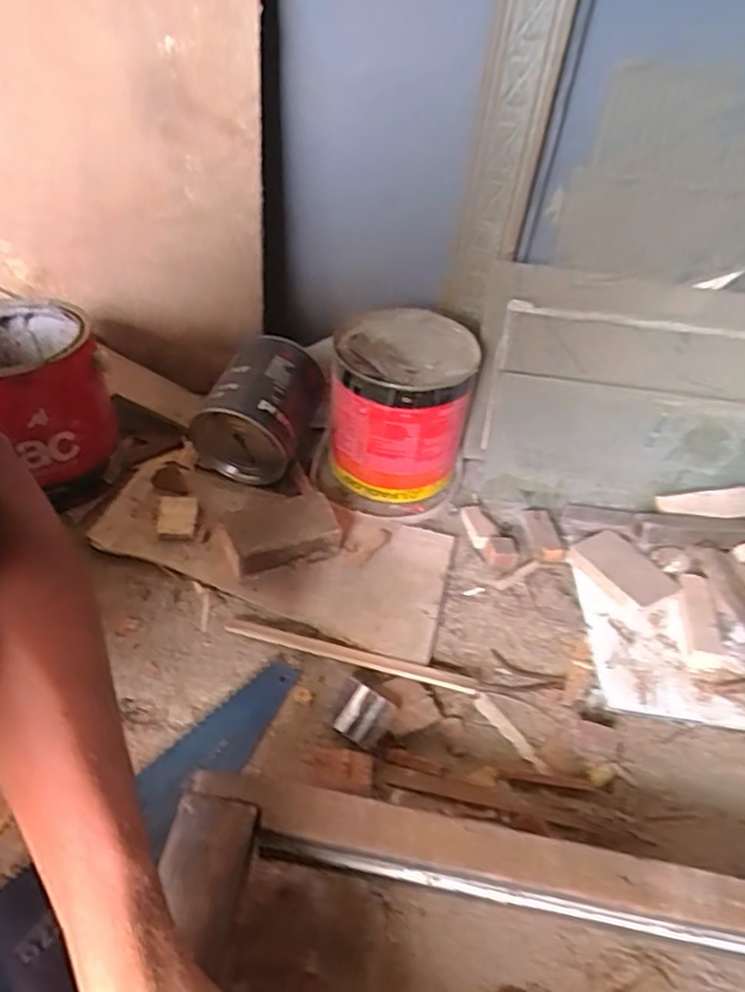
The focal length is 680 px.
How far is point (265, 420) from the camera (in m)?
0.700
